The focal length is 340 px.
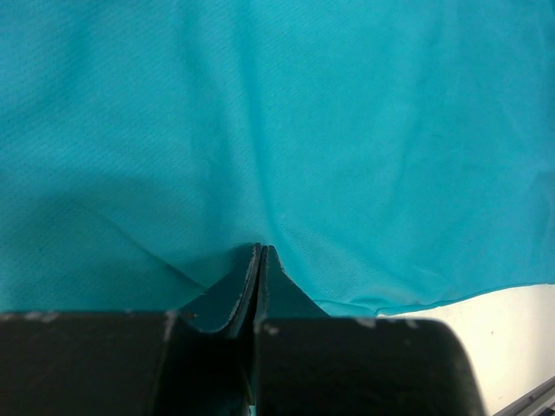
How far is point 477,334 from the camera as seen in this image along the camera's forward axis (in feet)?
1.046

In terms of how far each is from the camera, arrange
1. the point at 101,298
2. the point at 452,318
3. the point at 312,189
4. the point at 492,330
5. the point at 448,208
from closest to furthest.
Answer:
the point at 101,298, the point at 312,189, the point at 448,208, the point at 452,318, the point at 492,330

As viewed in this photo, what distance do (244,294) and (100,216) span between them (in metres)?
0.065

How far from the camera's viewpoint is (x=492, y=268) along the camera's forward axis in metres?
0.305

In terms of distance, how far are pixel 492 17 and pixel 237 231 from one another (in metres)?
0.272

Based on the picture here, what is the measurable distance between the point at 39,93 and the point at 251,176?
80mm

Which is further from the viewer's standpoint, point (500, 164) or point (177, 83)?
point (500, 164)

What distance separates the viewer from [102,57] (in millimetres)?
117

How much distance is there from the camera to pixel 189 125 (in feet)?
0.437

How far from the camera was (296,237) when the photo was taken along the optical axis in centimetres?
16.9

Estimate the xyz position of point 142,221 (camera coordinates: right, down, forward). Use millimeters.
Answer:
(-50, 4, 127)

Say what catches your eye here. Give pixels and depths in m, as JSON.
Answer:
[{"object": "teal t-shirt", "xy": [277, 121], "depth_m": 0.158}]

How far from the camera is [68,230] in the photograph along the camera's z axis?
115 millimetres

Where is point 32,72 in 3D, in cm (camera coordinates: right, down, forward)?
(-7.6, -4.4, 10.6)

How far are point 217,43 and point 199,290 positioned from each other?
4.00 inches

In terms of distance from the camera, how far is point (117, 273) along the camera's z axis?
12.5 cm

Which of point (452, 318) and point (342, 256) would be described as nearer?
point (342, 256)

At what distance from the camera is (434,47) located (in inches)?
8.83
